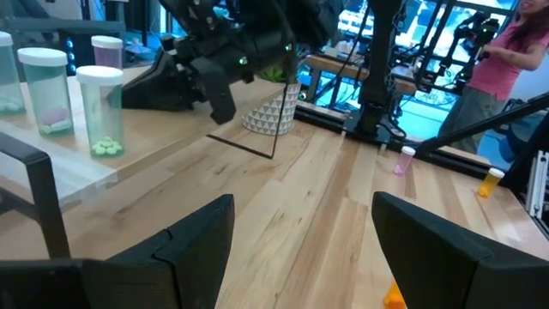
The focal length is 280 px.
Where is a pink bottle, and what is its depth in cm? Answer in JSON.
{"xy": [408, 153], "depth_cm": 59.6}
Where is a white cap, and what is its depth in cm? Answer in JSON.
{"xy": [35, 56], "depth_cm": 19.1}
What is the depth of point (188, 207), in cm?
39.3
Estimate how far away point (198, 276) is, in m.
0.072
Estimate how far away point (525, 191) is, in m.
0.633
